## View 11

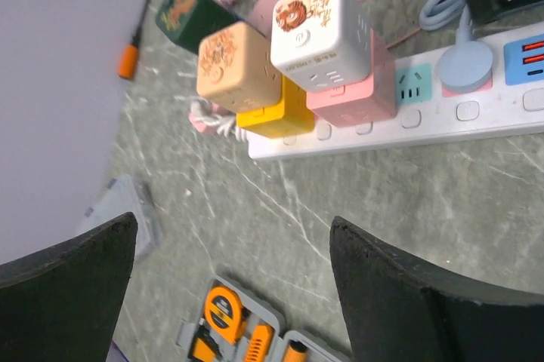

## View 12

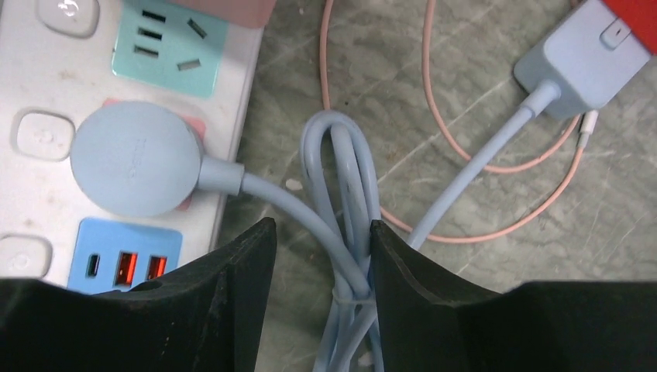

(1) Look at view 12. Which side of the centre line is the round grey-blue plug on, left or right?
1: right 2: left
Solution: 2
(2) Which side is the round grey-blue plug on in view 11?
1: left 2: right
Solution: 2
